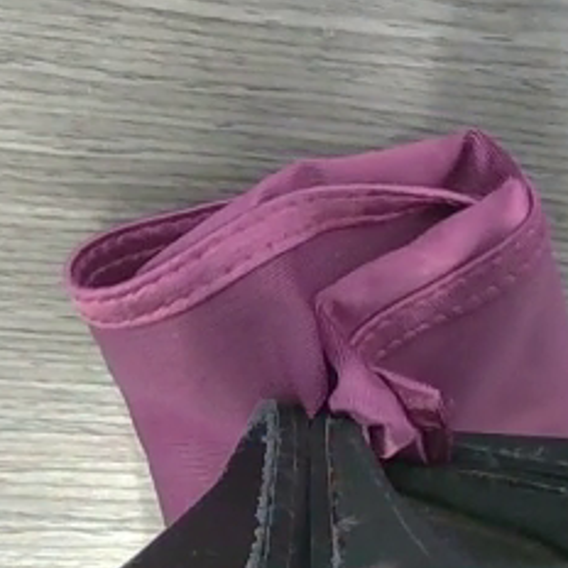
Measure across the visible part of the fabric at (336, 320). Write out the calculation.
True span: about 7.8 cm
Endpoints: (109, 366), (558, 277)
Span in the image = sqrt((558 - 109)^2 + (366 - 277)^2) = 458 px
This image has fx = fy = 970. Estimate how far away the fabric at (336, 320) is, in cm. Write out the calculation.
Depth = focal length * true span / span in the image = 970 * 7.8 / 458 = 16.5 cm
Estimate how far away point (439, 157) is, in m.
0.166
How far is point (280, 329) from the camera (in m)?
0.147
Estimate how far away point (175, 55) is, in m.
0.160
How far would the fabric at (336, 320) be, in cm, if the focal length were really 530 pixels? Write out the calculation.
Depth = focal length * true span / span in the image = 530 * 7.8 / 458 = 9.0 cm
